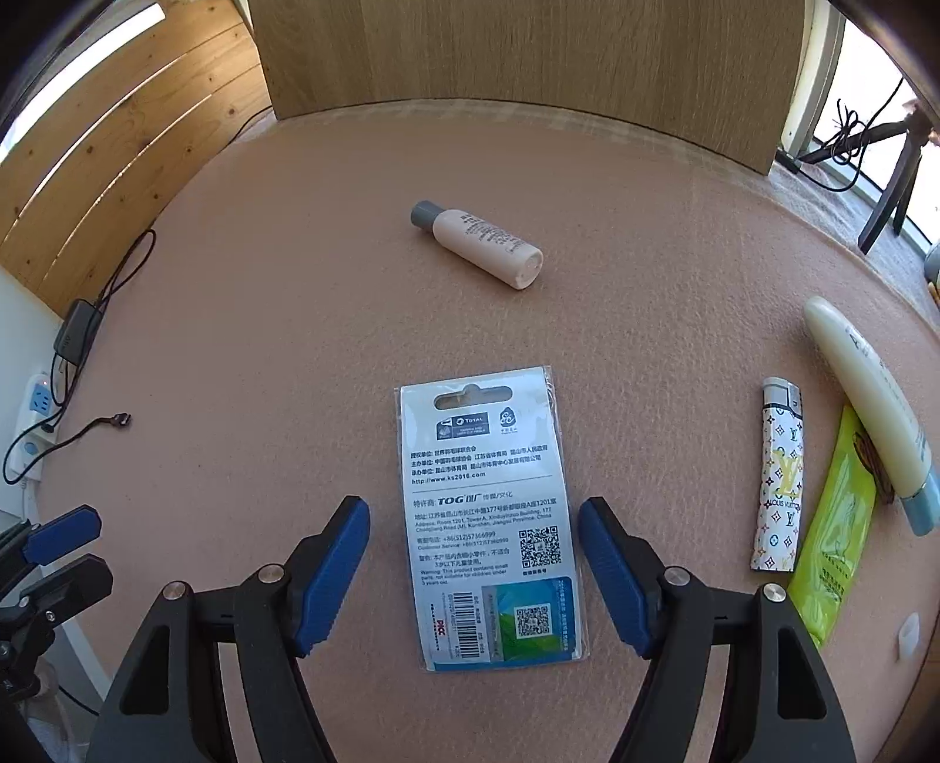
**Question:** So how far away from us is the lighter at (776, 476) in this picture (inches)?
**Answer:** 4.0 inches

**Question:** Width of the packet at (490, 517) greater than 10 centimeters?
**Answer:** no

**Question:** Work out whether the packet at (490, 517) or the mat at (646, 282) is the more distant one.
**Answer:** the mat

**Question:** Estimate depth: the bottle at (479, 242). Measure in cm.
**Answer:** 15.1 centimeters

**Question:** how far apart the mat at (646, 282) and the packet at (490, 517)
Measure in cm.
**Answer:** 12.7 centimeters

